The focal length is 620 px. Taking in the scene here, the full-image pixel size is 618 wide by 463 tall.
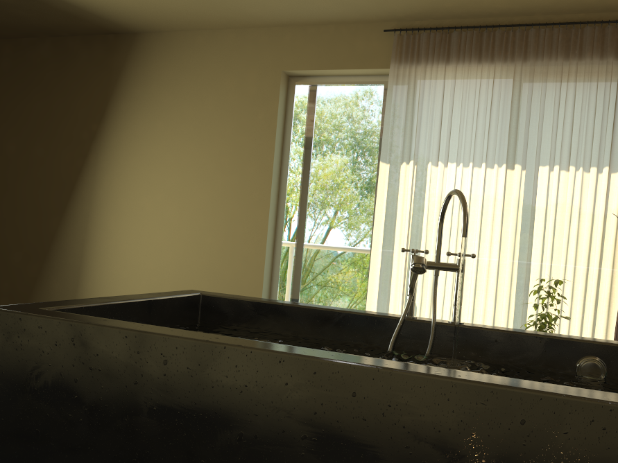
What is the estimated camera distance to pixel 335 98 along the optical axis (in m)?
4.82

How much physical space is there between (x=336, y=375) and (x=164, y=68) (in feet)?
14.5

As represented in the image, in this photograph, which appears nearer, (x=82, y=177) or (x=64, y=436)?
(x=64, y=436)

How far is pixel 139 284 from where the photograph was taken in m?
5.12

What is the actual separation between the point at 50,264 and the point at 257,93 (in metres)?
2.41

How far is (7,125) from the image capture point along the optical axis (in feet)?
18.6

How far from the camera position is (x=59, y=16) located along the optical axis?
4986 millimetres

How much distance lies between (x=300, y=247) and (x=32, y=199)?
101 inches

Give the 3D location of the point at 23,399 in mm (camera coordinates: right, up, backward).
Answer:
(-706, -417, -1506)

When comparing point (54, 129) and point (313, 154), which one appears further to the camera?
point (54, 129)

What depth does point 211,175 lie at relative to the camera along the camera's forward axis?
495 cm

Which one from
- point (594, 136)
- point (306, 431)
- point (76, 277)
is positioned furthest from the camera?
point (76, 277)

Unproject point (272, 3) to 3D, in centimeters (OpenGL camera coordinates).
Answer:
(-26, 161, -436)

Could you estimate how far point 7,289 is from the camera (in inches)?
219

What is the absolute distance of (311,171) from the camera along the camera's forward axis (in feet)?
15.9

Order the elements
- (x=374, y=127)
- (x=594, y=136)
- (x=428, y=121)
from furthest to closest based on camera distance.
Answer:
(x=374, y=127) > (x=428, y=121) > (x=594, y=136)

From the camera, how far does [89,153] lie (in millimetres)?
5346

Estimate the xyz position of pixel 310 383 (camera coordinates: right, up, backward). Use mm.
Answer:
(3, -315, -1272)

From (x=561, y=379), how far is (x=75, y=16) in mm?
4608

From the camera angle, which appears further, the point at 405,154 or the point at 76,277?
the point at 76,277

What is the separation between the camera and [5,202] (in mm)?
5621

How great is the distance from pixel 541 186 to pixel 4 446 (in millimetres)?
3574

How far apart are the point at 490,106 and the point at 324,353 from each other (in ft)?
11.0
